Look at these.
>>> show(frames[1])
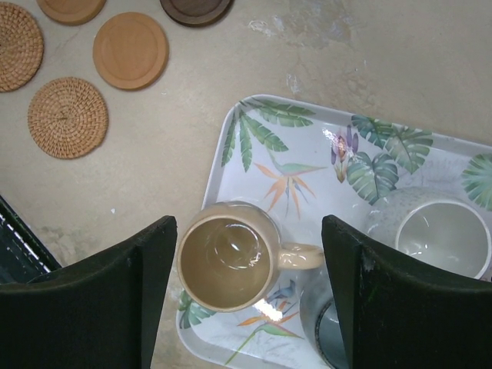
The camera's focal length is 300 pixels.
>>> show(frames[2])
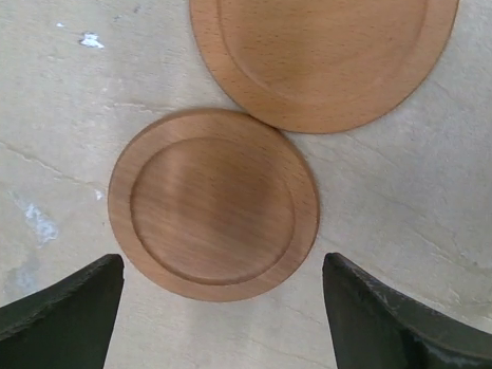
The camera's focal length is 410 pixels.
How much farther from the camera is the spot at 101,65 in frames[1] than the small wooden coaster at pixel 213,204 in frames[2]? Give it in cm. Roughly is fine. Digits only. 18
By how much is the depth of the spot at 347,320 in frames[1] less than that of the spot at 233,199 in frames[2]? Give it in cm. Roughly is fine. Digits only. 6
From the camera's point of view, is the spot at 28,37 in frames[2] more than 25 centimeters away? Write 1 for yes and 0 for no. 0
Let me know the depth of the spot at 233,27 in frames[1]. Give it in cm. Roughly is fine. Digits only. 35
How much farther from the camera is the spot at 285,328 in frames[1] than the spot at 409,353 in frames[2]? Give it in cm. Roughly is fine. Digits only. 27
